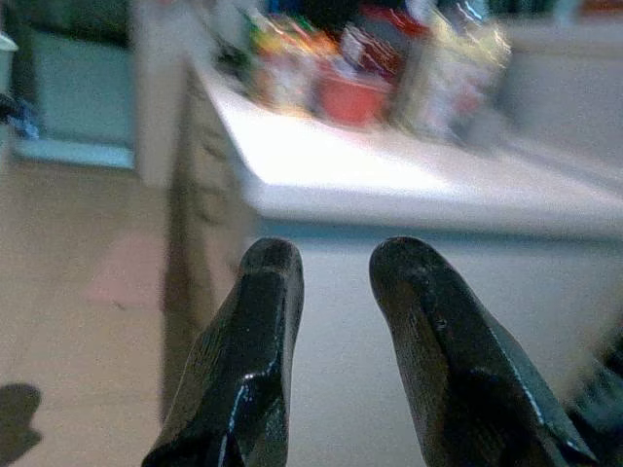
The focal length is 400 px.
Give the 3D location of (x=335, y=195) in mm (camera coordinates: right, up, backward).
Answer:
(26, 33, -400)

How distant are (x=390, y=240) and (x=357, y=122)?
27.20 inches

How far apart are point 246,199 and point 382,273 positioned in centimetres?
31.8

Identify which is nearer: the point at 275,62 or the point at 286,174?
the point at 286,174

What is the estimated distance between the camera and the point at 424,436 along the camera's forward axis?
0.073 m

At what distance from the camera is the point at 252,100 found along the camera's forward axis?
2.629ft

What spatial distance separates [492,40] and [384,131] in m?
0.263

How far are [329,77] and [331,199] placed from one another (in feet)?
1.342

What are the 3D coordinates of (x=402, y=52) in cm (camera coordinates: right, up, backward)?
(19.2, 36.1, -80.7)

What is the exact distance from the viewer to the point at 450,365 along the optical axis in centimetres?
6.1

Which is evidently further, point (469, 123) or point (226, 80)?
point (226, 80)

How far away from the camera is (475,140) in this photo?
78.5cm

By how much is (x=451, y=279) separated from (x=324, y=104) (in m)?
0.716

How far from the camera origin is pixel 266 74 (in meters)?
0.745

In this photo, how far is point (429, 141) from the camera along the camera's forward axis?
83.2 cm

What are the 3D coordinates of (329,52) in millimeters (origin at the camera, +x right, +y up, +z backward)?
(40, 353, -790)

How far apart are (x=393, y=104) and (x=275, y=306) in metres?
0.880

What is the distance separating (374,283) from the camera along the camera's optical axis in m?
0.106

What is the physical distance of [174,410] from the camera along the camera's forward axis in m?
0.062

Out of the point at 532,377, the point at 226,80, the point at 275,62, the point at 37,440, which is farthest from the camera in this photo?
the point at 226,80

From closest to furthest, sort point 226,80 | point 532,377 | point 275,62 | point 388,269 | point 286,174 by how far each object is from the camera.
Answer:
point 532,377, point 388,269, point 286,174, point 275,62, point 226,80

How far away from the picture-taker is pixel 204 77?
3.437 ft

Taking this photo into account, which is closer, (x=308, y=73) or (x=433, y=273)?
(x=433, y=273)
